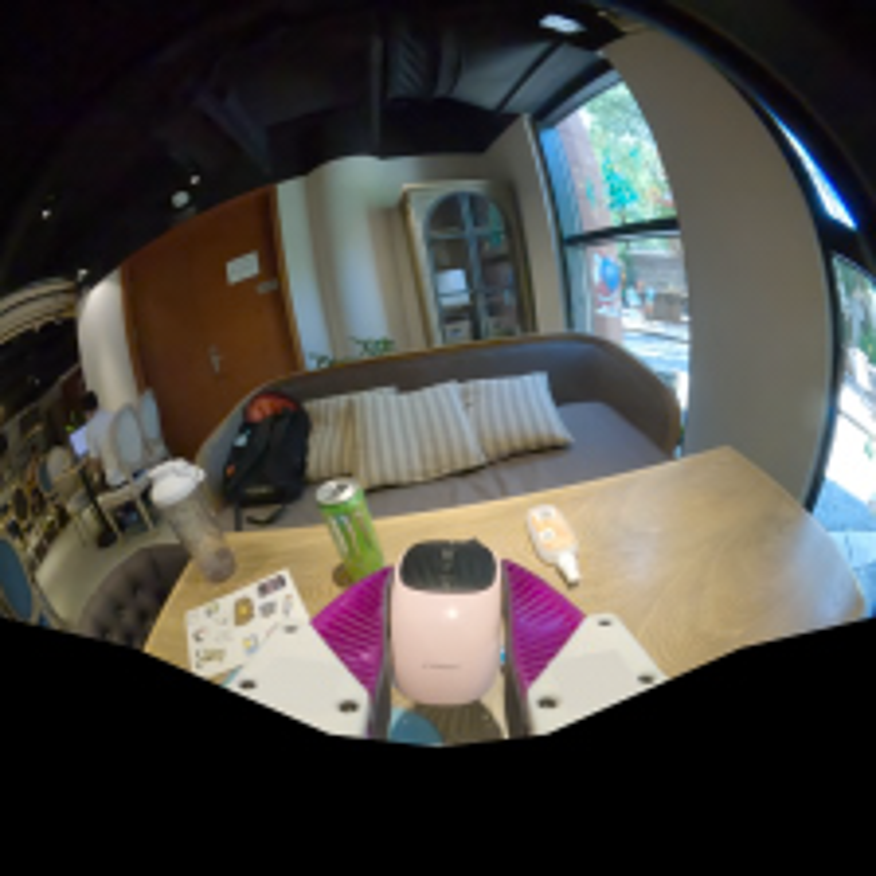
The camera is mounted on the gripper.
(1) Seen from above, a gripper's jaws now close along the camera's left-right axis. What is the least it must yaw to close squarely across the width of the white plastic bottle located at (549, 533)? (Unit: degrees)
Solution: ~5°
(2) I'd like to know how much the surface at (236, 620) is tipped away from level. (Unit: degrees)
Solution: ~1°
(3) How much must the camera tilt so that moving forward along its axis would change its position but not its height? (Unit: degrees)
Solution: ~25°
